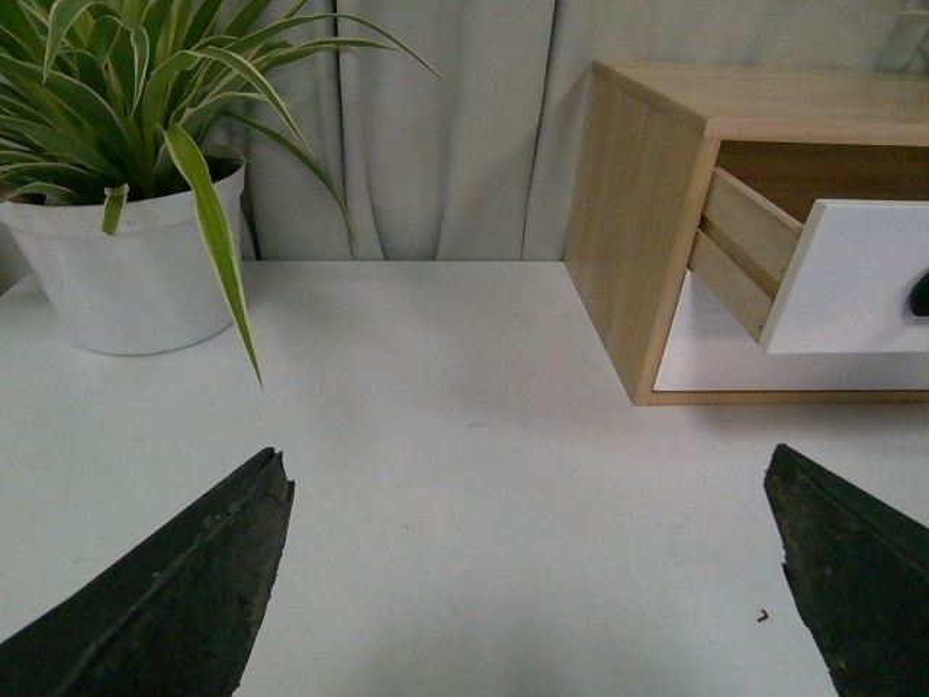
find the forward offset of the white pot near (124,262) from the fingertips along the approach axis
Answer: 12.2 inches.
Operator question: is the white pot near (124,262) on the right of the gripper?
Answer: No.
